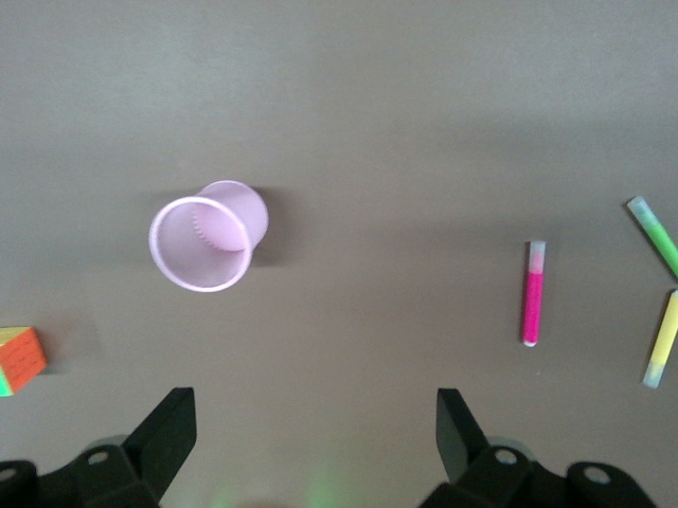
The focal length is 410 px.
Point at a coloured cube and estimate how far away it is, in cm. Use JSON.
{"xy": [20, 360], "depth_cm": 49.5}
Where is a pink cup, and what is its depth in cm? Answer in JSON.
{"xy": [203, 241], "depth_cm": 45.3}
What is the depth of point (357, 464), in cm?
58.2
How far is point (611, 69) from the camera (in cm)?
39.4
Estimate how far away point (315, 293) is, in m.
0.49
